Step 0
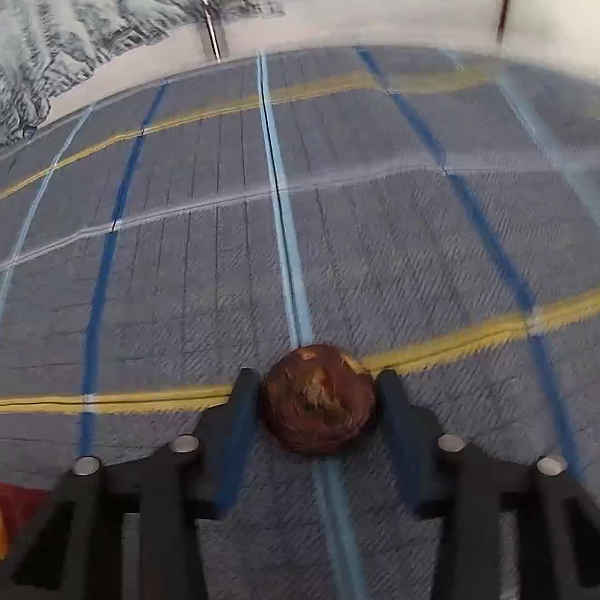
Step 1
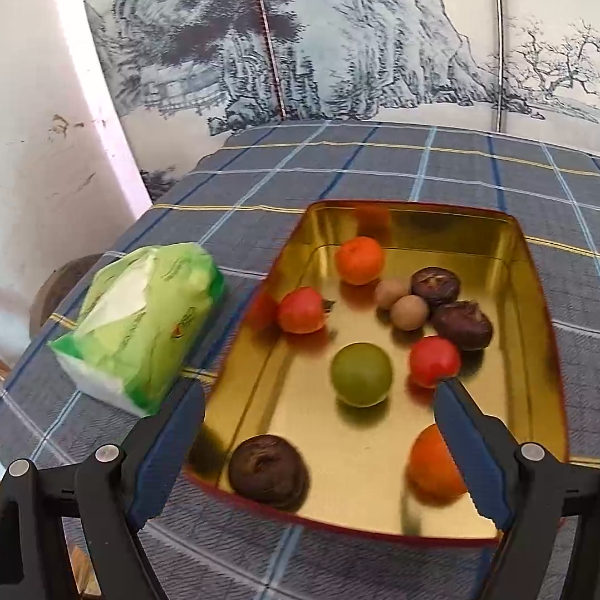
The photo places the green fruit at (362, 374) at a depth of 18.0 cm.
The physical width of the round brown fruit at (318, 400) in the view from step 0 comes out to 3.8 cm.
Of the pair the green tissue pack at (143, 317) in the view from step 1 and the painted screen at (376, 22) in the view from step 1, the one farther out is the painted screen.
